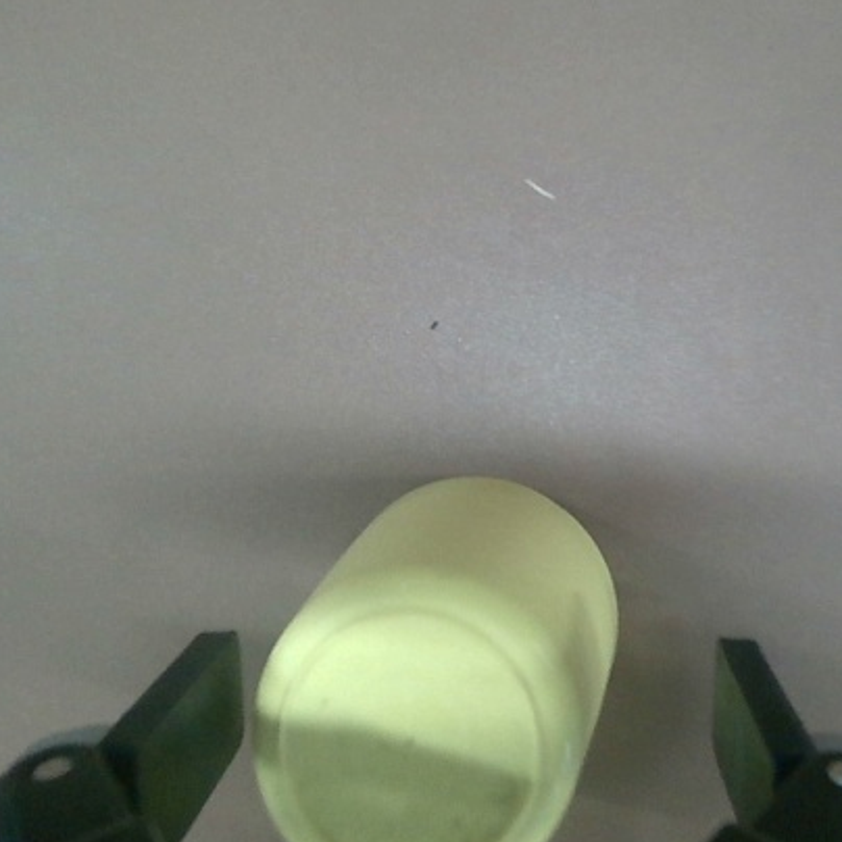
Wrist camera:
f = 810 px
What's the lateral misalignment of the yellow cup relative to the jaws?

left: 7 millimetres

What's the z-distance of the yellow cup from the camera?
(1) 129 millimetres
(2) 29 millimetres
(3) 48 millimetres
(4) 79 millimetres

(1) 129 millimetres

